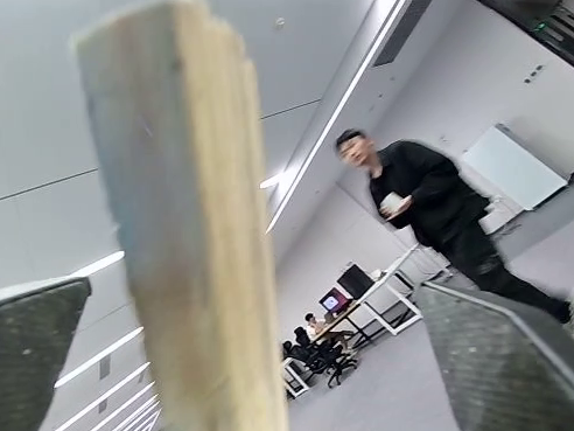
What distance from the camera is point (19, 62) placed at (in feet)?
5.220

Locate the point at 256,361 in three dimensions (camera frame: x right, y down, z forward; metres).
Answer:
(-0.007, 0.032, 0.075)

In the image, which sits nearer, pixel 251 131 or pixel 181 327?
pixel 181 327

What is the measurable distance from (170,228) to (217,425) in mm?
43

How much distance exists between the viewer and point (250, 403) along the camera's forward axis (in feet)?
0.244

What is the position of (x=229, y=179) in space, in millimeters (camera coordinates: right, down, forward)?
(-12, -7, 72)

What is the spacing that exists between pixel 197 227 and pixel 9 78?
2065 mm

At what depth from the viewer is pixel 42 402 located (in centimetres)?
6.5

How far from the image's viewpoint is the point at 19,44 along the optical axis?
1553 mm

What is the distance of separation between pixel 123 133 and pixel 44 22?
78.75 inches

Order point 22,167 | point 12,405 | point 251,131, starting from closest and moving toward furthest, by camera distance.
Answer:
point 12,405 < point 251,131 < point 22,167

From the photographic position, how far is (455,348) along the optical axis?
0.255 ft

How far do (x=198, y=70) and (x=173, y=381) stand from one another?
63mm

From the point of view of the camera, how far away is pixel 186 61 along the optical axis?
7.1cm

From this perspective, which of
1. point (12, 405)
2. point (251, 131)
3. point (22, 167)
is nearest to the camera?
point (12, 405)

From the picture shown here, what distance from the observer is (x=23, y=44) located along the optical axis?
61.61 inches

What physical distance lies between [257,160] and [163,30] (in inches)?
1.24

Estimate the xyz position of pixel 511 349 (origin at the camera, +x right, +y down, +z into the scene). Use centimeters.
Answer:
(3.9, 2.4, 6.3)

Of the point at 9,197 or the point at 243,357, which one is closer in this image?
the point at 243,357

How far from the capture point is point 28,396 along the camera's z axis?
0.200 feet

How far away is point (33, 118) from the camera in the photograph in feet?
5.865

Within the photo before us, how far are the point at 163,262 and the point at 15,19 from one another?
6.482 ft

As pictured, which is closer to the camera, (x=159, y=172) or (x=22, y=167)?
(x=159, y=172)
